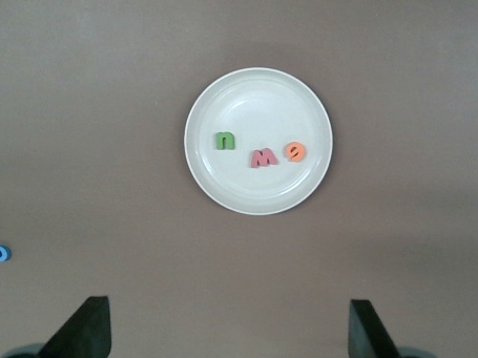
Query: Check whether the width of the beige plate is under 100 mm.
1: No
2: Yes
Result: 1
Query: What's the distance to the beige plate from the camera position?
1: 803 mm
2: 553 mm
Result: 2
